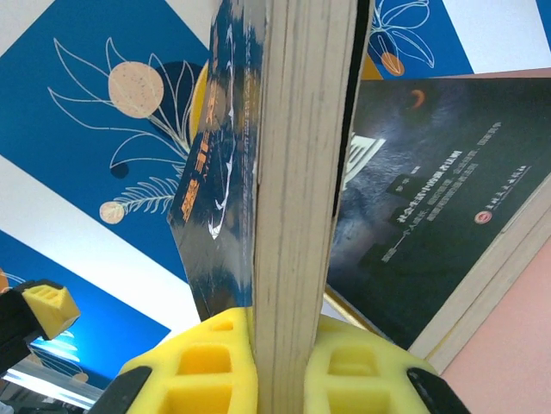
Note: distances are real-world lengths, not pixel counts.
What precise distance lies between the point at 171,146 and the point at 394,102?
1.819 ft

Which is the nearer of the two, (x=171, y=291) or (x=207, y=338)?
(x=207, y=338)

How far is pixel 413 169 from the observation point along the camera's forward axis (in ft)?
0.610

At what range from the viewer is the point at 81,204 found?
2.245 ft

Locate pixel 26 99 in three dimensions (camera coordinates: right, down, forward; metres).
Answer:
(-0.440, -0.191, 0.595)

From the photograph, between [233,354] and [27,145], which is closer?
[233,354]

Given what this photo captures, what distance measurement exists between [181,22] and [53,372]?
821 mm

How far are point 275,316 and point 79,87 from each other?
2.293 feet

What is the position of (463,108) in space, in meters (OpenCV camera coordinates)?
(0.107, -0.056, 0.190)

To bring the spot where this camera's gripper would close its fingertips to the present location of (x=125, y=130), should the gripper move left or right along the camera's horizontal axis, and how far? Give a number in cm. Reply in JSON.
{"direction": "left", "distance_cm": 29.4}

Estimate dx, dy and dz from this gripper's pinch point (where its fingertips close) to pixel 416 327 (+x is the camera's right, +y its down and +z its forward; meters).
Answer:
(0.054, 0.013, 0.037)

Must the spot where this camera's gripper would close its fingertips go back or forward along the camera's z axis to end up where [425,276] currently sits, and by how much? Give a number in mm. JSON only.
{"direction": "forward", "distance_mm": 48}

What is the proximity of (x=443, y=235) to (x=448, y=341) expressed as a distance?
4.4 centimetres

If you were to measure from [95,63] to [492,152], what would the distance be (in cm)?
66.5

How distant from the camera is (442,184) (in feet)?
0.544

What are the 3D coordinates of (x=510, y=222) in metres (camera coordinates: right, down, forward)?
(0.094, 0.006, 0.133)

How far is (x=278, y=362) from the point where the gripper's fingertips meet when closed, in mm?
28

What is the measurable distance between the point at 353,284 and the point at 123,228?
0.670 metres

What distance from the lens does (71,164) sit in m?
0.653

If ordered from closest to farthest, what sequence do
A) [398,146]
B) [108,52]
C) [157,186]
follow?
[398,146] → [108,52] → [157,186]

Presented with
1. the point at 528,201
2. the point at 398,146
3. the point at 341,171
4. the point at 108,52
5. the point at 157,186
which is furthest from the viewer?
the point at 157,186

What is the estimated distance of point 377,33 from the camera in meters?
0.647

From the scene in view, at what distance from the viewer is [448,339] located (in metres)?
0.134

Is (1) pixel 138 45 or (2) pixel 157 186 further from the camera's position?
(2) pixel 157 186

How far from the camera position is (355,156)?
9.05 inches

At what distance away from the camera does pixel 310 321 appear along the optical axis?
65mm

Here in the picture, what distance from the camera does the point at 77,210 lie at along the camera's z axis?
68.6cm
